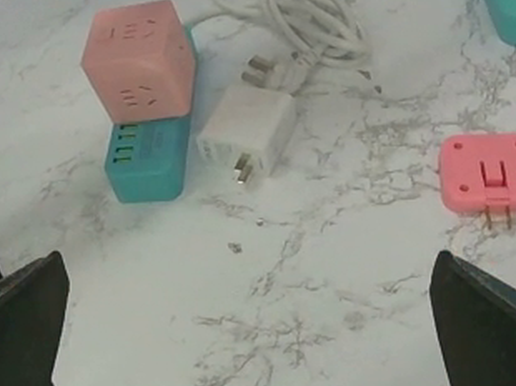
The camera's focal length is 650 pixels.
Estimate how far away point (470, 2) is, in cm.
55.2
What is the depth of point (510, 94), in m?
0.48
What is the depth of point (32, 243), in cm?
45.7
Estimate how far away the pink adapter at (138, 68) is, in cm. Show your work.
True size: about 8.1 cm
Opposite edges: (129, 5), (147, 120)
Size in pixels = sqrt((147 - 129)^2 + (120 - 5)^2) = 116 px
Depth = focal length * true size / size in pixels = 650 * 8.1 / 116 = 45.4 cm
